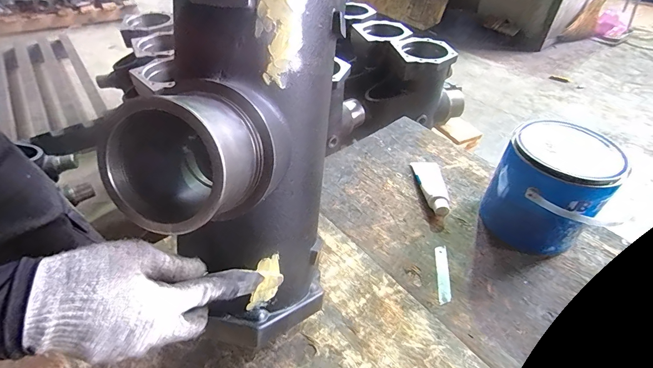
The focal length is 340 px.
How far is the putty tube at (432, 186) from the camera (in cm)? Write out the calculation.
Edges: (422, 161), (444, 216)
Actual span ≈ 11.0 cm
Span in the image = sqrt((444 - 422)^2 + (216 - 161)^2) = 59 px
Depth = focal length * actual span / span in the image = 340 * 11.0 / 59 = 63.4 cm
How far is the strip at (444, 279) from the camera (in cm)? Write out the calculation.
Edges: (440, 246), (445, 303)
Actual span ≈ 8.8 cm
Span in the image = sqrt((445 - 440)^2 + (303 - 246)^2) = 57 px
Depth = focal length * actual span / span in the image = 340 * 8.8 / 57 = 52.5 cm
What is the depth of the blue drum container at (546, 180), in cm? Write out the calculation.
Edges: (490, 181), (626, 180)
Actual span ≈ 21.4 cm
Span in the image = sqrt((626 - 490)^2 + (181 - 180)^2) = 136 px
Depth = focal length * actual span / span in the image = 340 * 21.4 / 136 = 53.5 cm
